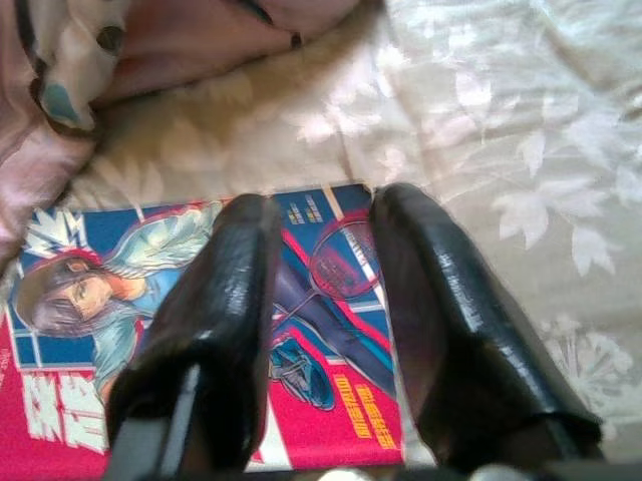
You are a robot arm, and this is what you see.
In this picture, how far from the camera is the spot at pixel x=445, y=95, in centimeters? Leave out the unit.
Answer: 29
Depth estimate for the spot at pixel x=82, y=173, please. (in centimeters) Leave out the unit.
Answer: 26
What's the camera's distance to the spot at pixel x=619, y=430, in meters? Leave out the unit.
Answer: 0.18
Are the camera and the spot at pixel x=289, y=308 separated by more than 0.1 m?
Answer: yes
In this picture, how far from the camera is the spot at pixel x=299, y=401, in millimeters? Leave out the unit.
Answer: 182
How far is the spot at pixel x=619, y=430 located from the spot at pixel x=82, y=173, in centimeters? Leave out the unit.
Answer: 32
